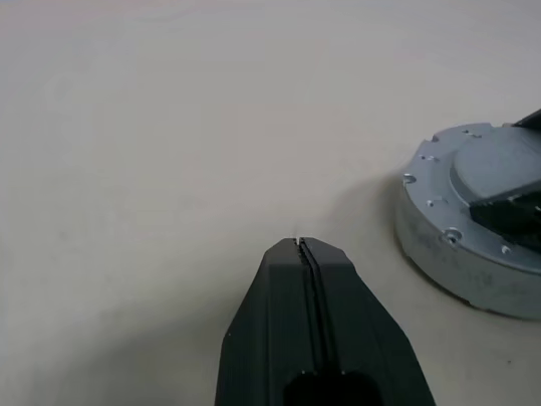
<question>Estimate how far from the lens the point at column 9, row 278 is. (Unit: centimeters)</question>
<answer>Roughly 16.1 centimeters</answer>
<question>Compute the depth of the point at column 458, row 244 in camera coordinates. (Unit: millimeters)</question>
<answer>Roughly 141 millimeters</answer>
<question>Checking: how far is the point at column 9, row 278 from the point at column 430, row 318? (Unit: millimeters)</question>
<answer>Roughly 171 millimeters</answer>
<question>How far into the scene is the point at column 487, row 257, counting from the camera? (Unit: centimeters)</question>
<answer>Roughly 13.6 centimeters</answer>
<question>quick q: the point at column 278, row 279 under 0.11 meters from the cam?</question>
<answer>Yes</answer>
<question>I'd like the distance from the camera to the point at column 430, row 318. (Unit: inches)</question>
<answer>Roughly 5.9 inches</answer>
